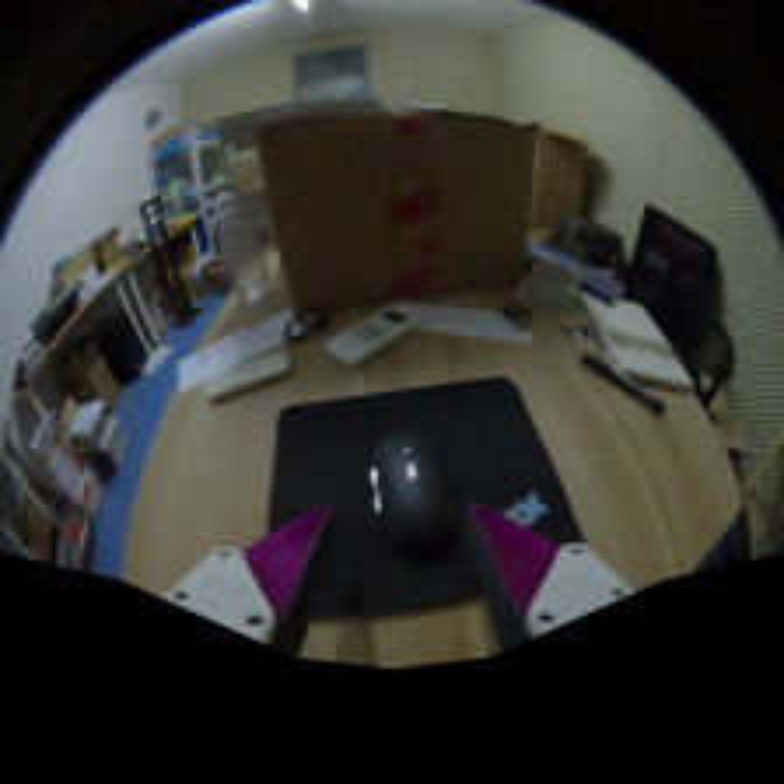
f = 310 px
In reality, the dark mouse is 0.056 metres wide.
